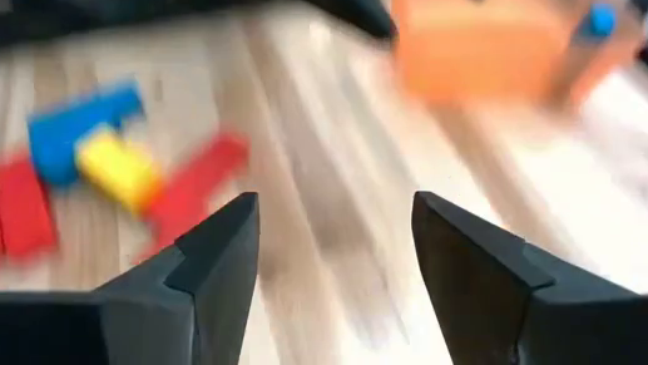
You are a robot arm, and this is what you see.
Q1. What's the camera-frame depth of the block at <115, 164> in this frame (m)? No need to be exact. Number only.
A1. 0.28

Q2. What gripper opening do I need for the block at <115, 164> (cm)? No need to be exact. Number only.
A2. 3

